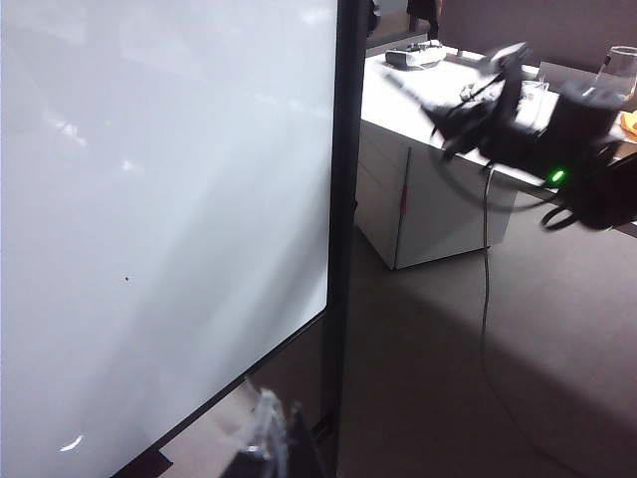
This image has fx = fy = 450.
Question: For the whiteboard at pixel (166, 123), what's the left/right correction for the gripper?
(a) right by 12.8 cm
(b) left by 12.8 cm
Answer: (b) left by 12.8 cm

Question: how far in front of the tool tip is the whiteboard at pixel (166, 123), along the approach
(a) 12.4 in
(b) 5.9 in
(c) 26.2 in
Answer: (a) 12.4 in

